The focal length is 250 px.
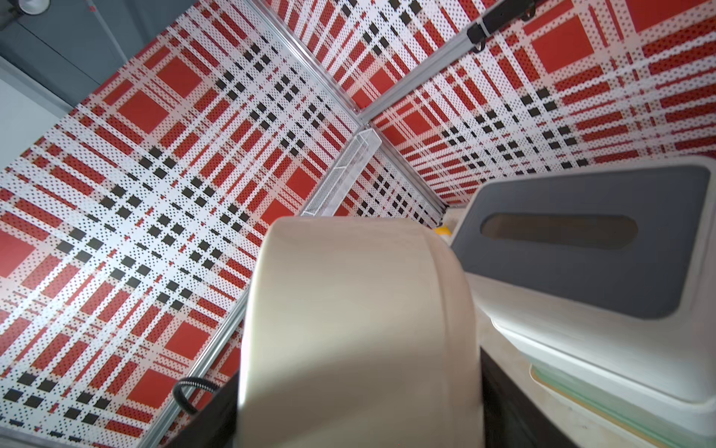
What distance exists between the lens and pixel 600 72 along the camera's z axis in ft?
1.398

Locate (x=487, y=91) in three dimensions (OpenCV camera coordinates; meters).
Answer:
(0.280, -0.263, 0.550)

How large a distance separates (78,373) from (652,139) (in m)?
1.225

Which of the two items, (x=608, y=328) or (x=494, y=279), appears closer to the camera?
(x=608, y=328)

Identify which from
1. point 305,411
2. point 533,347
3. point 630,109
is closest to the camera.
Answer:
point 305,411

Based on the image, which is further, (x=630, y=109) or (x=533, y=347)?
(x=630, y=109)

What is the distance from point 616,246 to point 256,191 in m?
0.706

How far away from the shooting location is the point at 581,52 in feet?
1.362

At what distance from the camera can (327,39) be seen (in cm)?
66.2

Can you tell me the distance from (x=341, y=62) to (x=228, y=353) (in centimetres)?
79.2

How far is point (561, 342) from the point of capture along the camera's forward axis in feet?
0.787

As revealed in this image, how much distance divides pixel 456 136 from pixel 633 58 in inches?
13.71

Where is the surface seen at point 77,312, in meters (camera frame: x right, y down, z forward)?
(-0.594, 0.180, 0.524)

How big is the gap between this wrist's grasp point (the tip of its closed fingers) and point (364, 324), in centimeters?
3.7

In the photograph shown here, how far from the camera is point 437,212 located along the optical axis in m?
0.995

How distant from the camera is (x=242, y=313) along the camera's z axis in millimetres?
665

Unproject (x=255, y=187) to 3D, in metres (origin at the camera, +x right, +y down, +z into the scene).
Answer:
(-0.291, -0.084, 0.694)

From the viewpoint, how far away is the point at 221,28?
0.652 meters

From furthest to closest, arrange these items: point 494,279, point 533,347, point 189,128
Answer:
1. point 189,128
2. point 533,347
3. point 494,279

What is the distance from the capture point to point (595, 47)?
0.402 meters

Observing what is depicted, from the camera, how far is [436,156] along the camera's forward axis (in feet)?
2.651

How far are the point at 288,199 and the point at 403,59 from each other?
0.453 metres

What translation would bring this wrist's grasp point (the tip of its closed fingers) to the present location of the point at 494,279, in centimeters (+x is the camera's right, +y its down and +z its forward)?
(11.8, -0.2, 12.7)

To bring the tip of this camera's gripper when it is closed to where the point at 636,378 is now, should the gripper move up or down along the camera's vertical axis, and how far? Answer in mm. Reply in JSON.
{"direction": "down", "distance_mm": 70}

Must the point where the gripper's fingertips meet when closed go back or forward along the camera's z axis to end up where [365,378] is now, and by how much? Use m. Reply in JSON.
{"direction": "back", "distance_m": 0.031}

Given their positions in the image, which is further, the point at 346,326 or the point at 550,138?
the point at 550,138

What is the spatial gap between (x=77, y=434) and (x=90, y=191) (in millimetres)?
474
